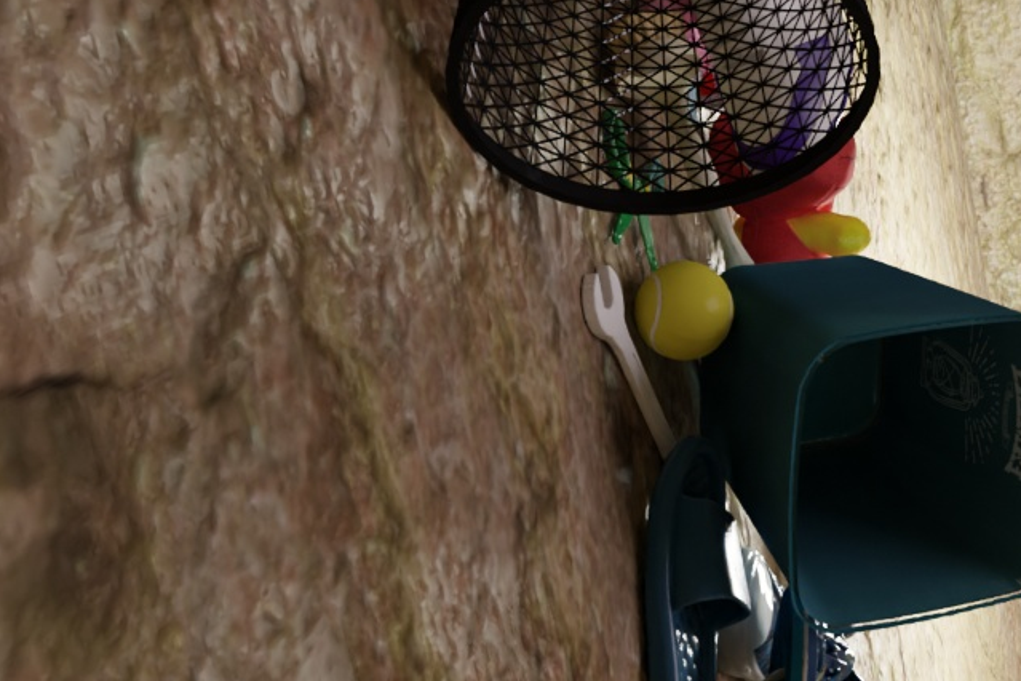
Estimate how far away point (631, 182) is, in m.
0.983
